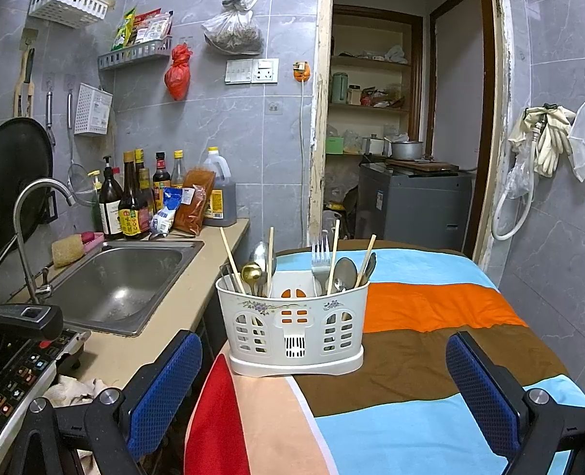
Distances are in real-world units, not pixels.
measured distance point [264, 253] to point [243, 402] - 20.1 centimetres
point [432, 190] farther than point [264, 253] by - 93.7 centimetres
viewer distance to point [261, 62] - 84.4 centimetres
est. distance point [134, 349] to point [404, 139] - 212.9 centimetres
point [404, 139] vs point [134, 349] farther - Point [404, 139]
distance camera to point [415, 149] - 157.7 centimetres
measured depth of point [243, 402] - 32.6 centimetres
